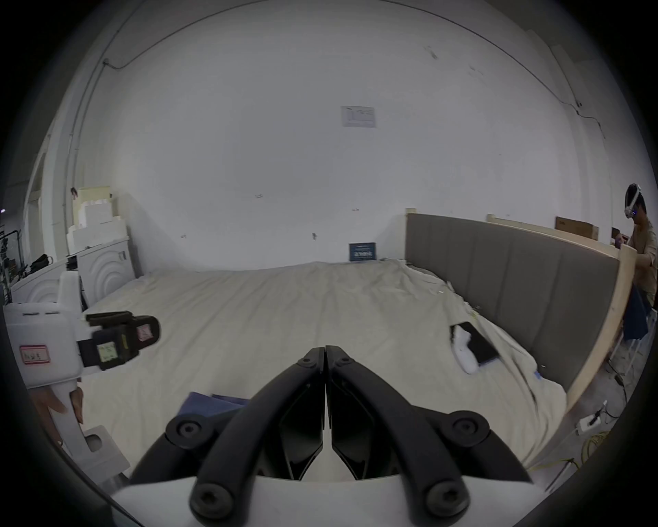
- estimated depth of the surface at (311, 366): 8 cm
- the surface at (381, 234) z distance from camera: 123 cm
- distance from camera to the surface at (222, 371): 38 cm
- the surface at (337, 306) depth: 68 cm
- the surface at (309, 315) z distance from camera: 63 cm
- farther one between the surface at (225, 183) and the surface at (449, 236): the surface at (225, 183)
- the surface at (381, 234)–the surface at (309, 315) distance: 81 cm
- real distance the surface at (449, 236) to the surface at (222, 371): 87 cm
